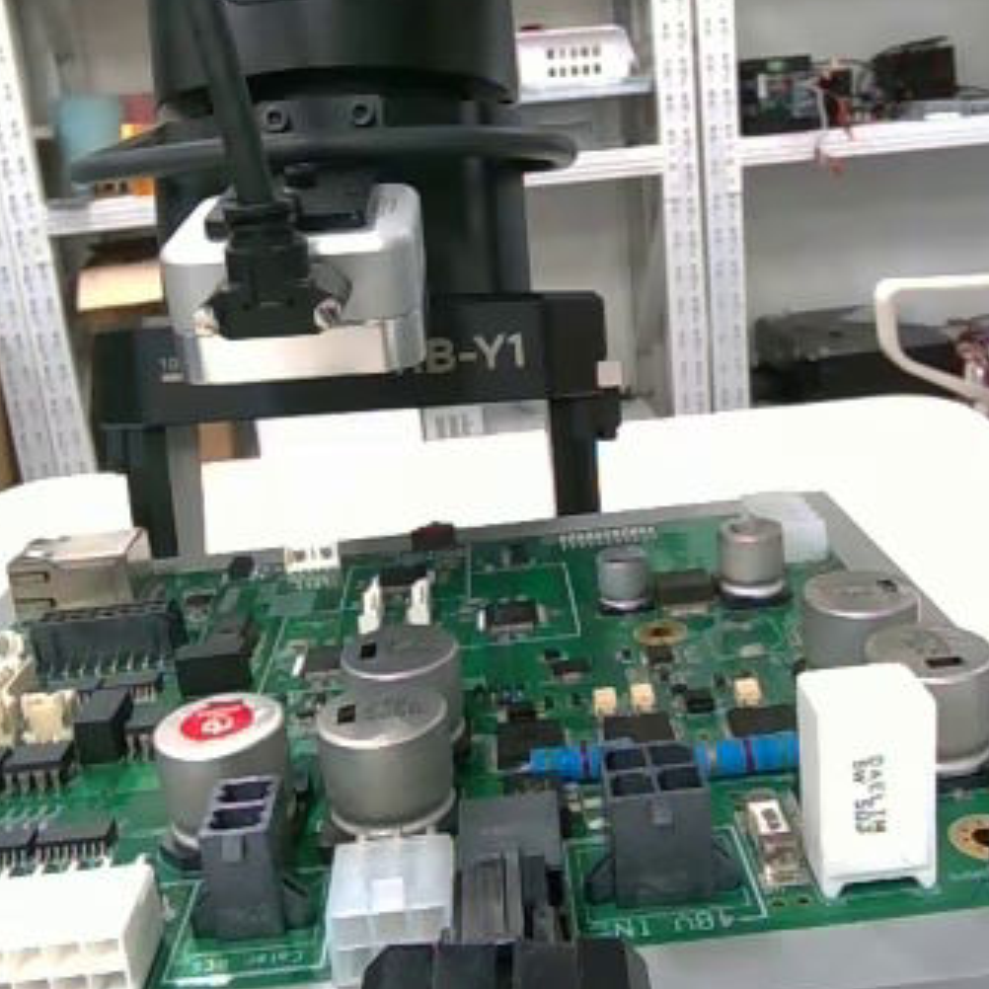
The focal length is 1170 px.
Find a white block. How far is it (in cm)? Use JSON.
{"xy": [869, 756], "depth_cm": 14.4}
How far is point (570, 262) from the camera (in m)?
2.812
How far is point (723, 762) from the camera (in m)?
0.176
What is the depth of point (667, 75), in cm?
241.1
